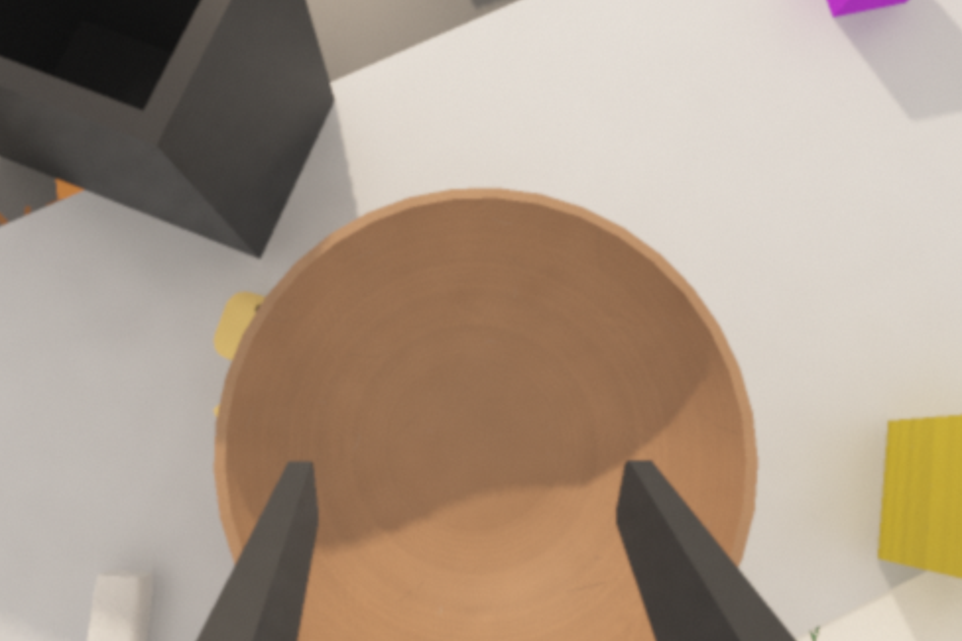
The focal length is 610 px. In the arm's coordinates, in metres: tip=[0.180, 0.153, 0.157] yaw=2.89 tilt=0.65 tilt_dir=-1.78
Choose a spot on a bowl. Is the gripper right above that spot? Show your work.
Bowl: at (482, 451)
Where the gripper would land if it went straight down: (458, 477)
Gap right in the image ≈ 0.008 m
Gap up in the image ≈ 0.008 m
Image right, in the arm's axes = (cos(yaw), sin(yaw)) = (cos(2.89), sin(2.89)) = (-0.969, 0.249)
Image up, in the arm's axes = (-sin(yaw), cos(yaw)) = (-0.249, -0.969)
Move = gap right * image right + gap up * image up = 0.008 * (-0.969, 0.249) + 0.008 * (-0.249, -0.969) = (-0.010, -0.006) m
Target = tip + move = (0.180, 0.153) + (-0.010, -0.006) = (0.170, 0.147) m
Distance to move = sqrt((-0.010)^2 + (-0.006)^2) = 0.012 m
Lined up (within 0.02 m)? 0.012 < 0.02, so yes
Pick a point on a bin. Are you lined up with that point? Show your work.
Bin: at (91, 26)
Where the gripper would land if it went straight down: (458, 477)
Gap right in the image ≈ -0.138 m
Gap up in the image ≈ 0.167 m
Image right, in the arm's axes = (cos(yaw), sin(yaw)) = (cos(2.89), sin(2.89)) = (-0.969, 0.249)
Image up, in the arm's axes = (-sin(yaw), cos(yaw)) = (-0.249, -0.969)
Move = gap right * image right + gap up * image up = -0.138 * (-0.969, 0.249) + 0.167 * (-0.249, -0.969) = (0.092, -0.196) m
Target = tip + move = (0.180, 0.153) + (0.092, -0.196) = (0.272, -0.043) m
Distance to move = sqrt(0.092^2 + (-0.196)^2) = 0.217 m
Lined up (within 0.02 m)? 0.217 >= 0.02, so no
